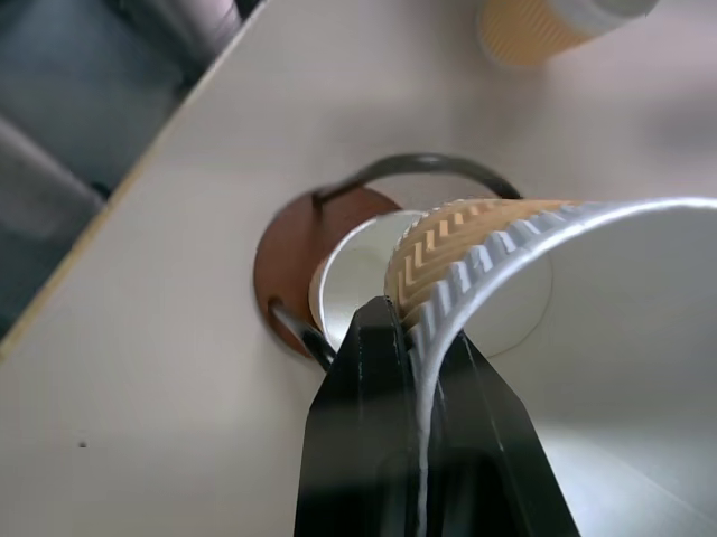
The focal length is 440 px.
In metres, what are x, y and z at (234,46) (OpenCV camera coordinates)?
(-0.068, -0.130, 0.255)

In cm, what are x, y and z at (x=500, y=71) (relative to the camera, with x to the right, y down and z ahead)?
(10.1, -13.5, 29.9)

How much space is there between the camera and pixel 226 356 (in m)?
0.248

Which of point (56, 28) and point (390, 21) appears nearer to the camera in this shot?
point (390, 21)

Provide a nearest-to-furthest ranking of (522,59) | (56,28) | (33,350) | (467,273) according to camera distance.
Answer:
(467,273) < (33,350) < (522,59) < (56,28)

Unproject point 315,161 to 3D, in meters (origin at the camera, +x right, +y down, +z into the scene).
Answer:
(-0.022, -0.063, 0.260)

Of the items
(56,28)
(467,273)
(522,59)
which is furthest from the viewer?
(56,28)

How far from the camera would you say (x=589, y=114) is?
1.043 feet

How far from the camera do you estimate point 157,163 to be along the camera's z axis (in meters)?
0.243

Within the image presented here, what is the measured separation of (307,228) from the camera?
255 mm

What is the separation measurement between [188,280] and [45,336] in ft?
0.254

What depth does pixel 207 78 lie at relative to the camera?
0.252 meters

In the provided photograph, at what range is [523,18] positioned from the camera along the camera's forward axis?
24.1 cm

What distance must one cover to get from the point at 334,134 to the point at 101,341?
174 mm

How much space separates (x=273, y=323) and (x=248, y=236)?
52mm

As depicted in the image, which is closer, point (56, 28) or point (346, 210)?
point (346, 210)

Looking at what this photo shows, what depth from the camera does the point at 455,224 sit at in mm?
89

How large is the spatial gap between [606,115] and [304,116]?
0.225 meters

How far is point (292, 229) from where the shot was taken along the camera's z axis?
25.3 cm

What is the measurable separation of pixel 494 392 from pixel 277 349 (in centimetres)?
20.4

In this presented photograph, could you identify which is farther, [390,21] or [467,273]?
[390,21]

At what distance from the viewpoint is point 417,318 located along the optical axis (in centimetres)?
7.4

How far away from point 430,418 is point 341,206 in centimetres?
20.7
